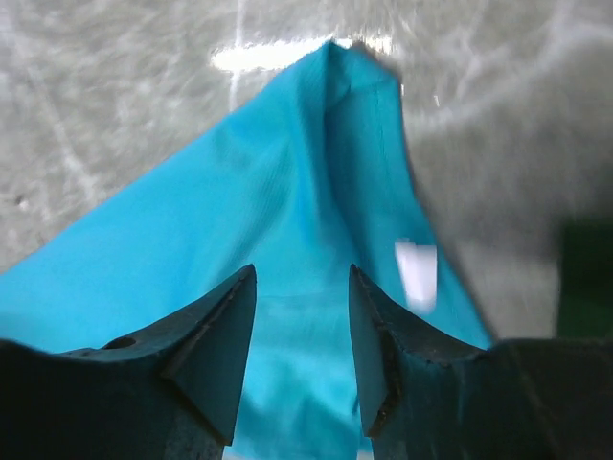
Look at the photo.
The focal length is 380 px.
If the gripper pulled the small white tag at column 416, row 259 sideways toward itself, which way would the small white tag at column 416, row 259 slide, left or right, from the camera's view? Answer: left
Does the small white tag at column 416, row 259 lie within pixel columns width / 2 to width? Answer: yes
